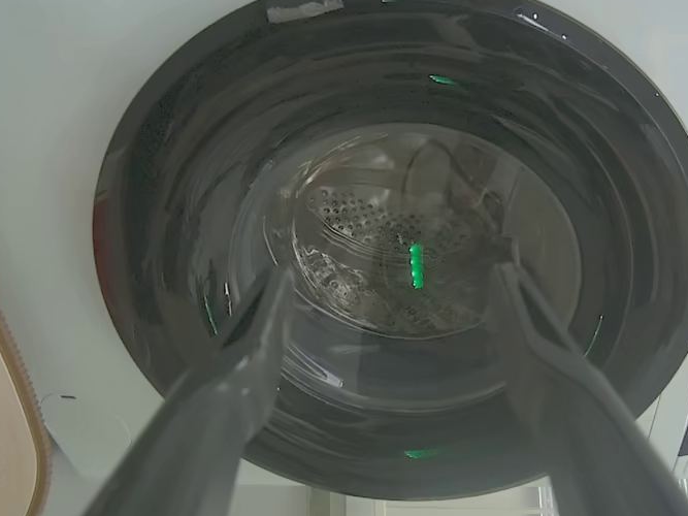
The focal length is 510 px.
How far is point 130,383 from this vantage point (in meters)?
0.595

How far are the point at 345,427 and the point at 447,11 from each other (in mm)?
405

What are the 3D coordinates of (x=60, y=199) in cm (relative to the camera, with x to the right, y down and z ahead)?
(-24.9, -5.2, 47.1)

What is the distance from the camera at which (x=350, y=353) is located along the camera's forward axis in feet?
1.813

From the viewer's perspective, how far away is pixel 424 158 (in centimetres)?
42.5

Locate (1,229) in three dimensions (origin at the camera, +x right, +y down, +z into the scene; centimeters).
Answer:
(-32.0, -2.7, 50.3)

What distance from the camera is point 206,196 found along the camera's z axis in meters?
0.420

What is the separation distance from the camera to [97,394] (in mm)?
618

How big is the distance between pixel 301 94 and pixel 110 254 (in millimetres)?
217

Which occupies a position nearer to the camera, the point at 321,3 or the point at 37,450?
the point at 321,3

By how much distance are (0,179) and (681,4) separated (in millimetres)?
559

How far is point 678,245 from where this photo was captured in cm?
36.1

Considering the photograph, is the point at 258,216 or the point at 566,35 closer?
the point at 566,35

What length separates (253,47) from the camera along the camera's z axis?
339mm

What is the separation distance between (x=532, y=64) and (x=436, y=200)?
0.520ft

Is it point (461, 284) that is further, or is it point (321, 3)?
point (461, 284)

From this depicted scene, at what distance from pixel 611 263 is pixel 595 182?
0.075 meters

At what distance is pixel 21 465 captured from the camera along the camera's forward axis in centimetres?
50.0

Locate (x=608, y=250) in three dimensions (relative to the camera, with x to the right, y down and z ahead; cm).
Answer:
(21.3, -0.6, 38.7)

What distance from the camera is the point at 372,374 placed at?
21.54 inches

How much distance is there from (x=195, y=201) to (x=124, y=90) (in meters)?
0.098
